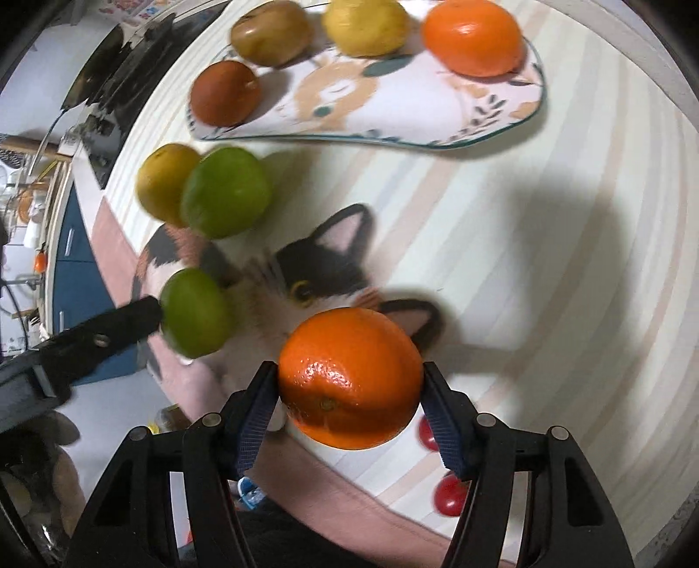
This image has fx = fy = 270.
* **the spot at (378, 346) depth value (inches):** 3.6
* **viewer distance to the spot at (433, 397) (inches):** 3.5
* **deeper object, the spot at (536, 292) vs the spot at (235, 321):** spot at (235, 321)
